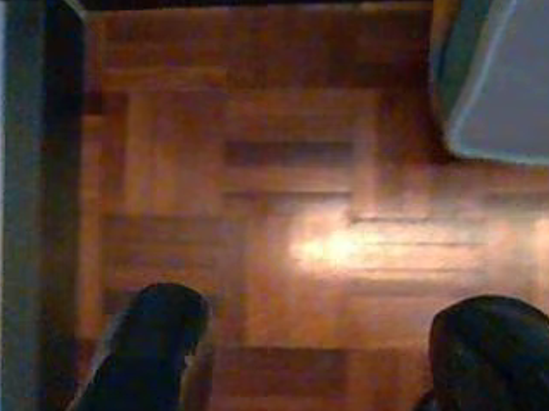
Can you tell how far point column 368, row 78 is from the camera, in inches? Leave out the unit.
27.4
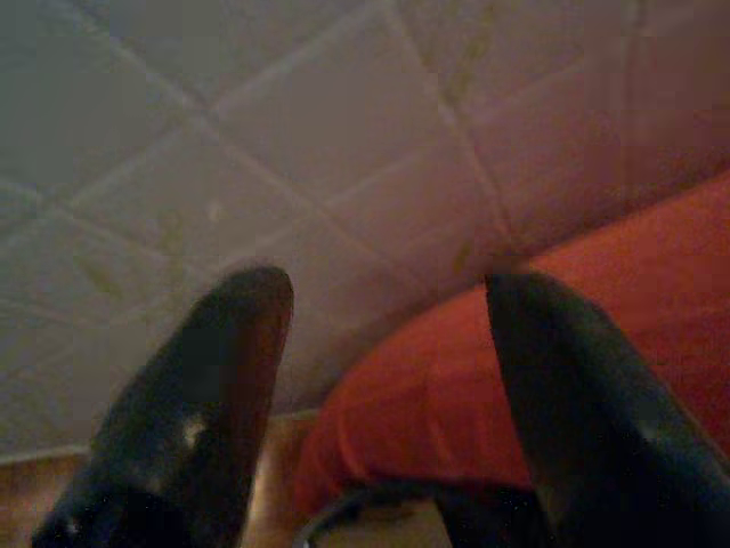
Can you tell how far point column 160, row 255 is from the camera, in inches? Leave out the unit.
11.5
